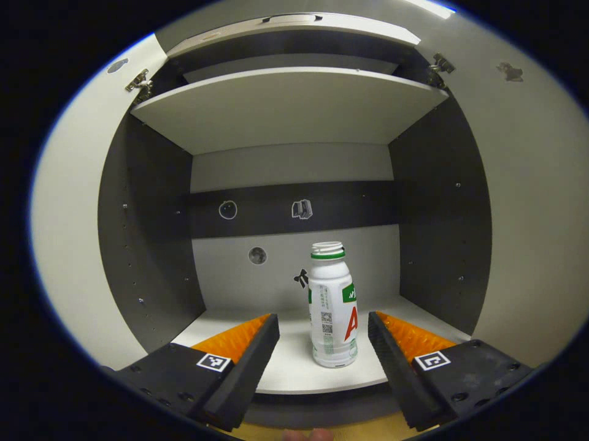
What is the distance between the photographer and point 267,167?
44.2 centimetres

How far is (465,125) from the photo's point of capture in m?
0.173

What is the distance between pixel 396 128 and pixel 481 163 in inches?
9.51

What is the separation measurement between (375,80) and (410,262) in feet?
1.390

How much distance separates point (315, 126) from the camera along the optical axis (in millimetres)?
362

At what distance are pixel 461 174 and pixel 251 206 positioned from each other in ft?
1.378

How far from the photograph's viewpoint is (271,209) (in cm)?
43.7

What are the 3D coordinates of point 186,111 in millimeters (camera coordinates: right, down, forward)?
(-191, -207, 245)

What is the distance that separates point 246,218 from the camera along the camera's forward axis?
437 millimetres

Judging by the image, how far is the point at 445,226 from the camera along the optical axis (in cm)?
26.7

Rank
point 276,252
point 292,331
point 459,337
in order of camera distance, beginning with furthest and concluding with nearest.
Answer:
1. point 276,252
2. point 292,331
3. point 459,337

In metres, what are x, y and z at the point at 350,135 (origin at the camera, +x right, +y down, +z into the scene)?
(0.123, -0.227, 0.406)

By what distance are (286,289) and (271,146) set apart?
0.390 meters

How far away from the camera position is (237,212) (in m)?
0.437

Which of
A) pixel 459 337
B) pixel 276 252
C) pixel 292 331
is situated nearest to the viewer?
pixel 459 337

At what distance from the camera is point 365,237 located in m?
0.435

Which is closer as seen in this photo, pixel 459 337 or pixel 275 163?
pixel 459 337

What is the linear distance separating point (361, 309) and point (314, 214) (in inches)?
10.81

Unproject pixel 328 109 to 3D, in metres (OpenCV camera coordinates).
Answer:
(0.053, -0.224, 0.294)

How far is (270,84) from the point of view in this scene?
0.215 m

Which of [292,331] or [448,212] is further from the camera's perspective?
[292,331]

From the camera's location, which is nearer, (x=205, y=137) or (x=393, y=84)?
(x=393, y=84)

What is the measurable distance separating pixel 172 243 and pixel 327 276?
332 millimetres
